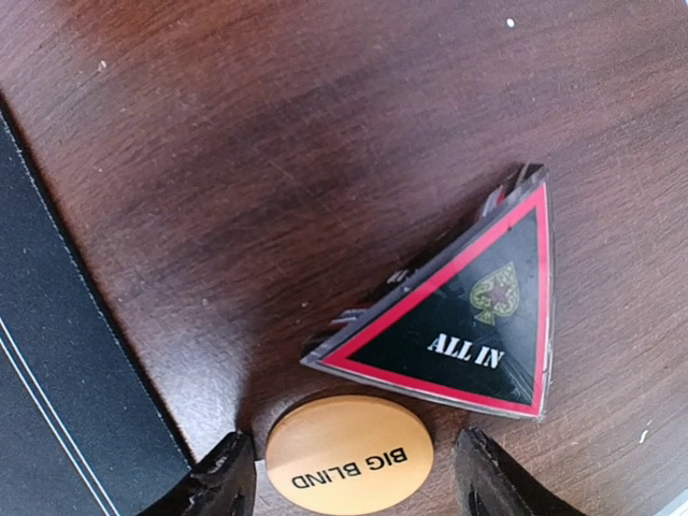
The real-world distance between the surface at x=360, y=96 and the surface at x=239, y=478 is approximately 9.8 cm.
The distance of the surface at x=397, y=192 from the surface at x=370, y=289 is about 2.3 cm.
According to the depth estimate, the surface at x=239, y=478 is 8.1 cm from the camera.
